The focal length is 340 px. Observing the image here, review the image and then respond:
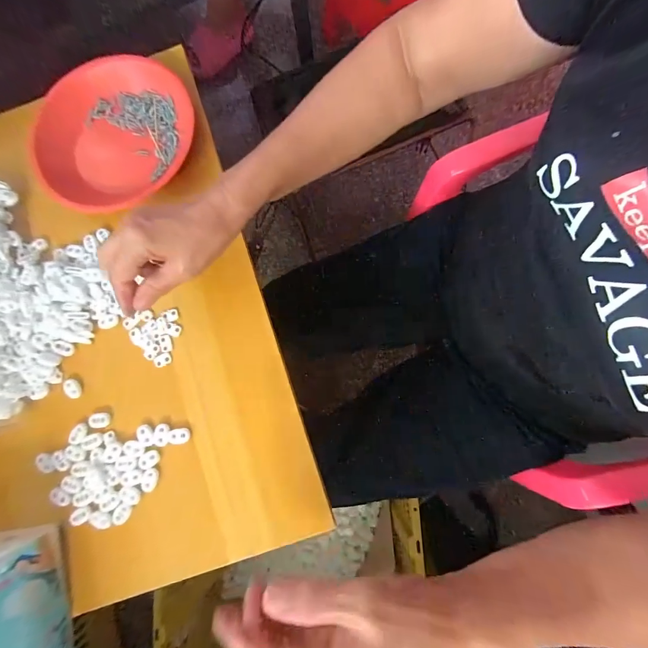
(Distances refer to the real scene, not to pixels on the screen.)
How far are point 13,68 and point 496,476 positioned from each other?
95.3 centimetres

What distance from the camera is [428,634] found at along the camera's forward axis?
20.5 cm

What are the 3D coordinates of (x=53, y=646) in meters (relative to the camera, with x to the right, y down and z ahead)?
(-0.252, 0.300, 0.314)

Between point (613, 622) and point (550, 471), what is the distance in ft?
0.647

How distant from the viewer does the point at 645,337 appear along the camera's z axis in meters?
0.199

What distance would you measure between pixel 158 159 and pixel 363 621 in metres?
0.478

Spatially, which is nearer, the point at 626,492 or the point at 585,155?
the point at 585,155

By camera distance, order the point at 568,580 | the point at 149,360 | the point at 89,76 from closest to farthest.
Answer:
1. the point at 568,580
2. the point at 149,360
3. the point at 89,76

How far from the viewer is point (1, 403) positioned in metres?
0.354

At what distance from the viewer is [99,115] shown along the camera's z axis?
1.378 feet

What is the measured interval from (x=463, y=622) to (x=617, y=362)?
192 millimetres

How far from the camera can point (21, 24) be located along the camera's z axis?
0.500 meters

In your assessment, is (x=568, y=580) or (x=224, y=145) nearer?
(x=568, y=580)

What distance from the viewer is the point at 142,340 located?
14.60 inches

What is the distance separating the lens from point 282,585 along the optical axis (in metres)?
0.223

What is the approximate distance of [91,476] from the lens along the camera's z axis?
34.8 centimetres

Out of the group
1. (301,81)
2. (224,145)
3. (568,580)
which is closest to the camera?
(568,580)

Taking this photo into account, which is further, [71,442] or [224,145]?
[224,145]

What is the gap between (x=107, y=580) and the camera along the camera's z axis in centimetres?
32.9

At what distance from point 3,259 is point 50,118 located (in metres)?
0.187

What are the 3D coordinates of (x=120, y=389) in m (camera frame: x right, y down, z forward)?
(-0.219, 0.071, 0.364)

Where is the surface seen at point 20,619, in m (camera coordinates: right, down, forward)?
(-0.268, 0.261, 0.297)

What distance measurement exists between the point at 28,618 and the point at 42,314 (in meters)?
0.287
